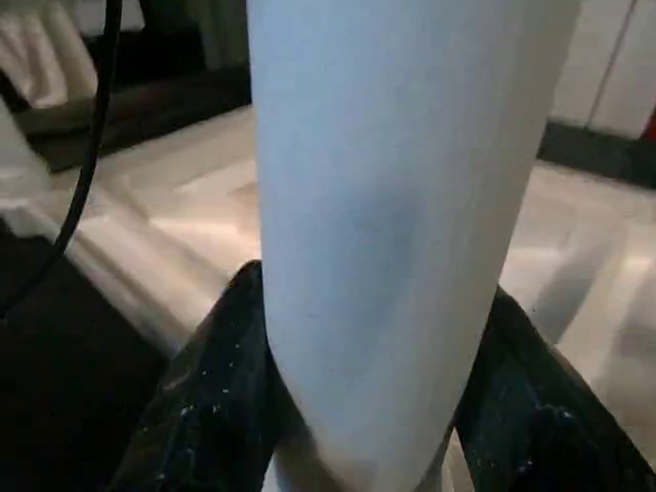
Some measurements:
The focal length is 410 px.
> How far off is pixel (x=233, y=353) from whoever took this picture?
Roughly 63 mm
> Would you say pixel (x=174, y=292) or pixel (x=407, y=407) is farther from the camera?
Pixel (x=174, y=292)
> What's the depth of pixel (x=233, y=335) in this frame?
Roughly 66 mm
